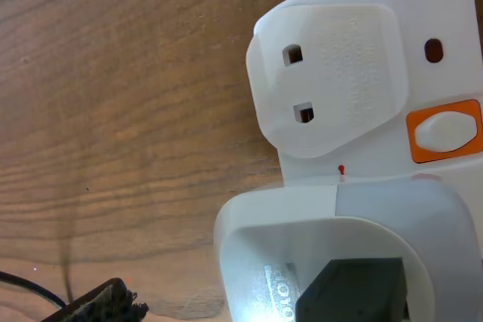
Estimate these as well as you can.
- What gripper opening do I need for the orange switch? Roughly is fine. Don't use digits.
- twenty-one millimetres
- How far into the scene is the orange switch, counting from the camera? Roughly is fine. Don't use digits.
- ninety-one millimetres
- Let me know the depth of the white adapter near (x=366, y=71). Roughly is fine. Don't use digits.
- ninety-two millimetres
